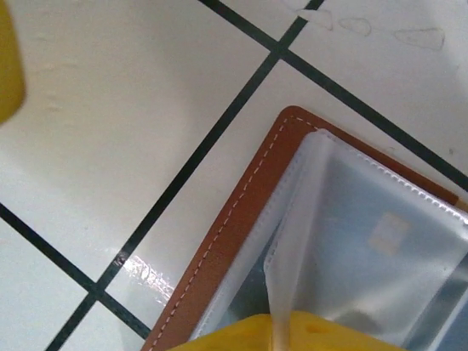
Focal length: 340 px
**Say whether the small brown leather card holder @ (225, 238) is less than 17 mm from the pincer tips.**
No

